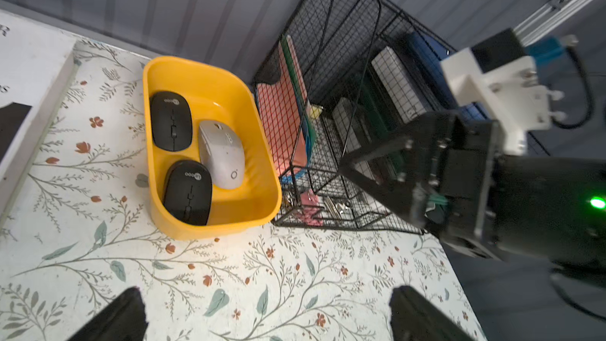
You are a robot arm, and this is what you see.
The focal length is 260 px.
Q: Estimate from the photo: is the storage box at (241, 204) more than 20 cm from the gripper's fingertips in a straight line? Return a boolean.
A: True
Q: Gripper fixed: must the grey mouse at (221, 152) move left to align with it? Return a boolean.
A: False
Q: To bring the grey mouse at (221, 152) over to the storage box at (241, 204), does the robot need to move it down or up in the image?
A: Down
